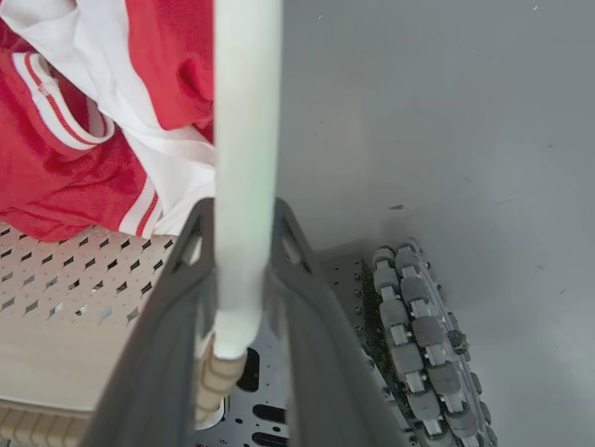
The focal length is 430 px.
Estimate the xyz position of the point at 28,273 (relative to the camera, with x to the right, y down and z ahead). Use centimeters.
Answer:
(-14.1, 2.7, 21.1)

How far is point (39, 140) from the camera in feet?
0.661

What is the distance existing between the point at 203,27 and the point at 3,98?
4.49 inches

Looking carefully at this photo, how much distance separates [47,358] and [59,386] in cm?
1.8

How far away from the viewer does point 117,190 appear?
220 millimetres

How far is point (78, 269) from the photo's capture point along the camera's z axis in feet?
0.709

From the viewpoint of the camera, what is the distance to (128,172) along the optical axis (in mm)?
221

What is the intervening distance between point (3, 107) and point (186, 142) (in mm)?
98

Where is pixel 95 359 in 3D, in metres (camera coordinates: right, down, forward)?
(-0.084, 0.057, 0.173)

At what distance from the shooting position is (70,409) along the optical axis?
0.147 m

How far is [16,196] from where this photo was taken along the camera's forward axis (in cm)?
21.2

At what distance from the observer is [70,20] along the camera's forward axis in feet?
0.538

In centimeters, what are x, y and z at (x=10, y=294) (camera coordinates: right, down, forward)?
(-14.2, 3.6, 19.8)

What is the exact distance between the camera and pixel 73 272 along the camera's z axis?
214 millimetres

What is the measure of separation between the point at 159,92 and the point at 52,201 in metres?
0.107

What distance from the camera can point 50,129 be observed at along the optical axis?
192mm

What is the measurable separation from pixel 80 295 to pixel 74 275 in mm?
15
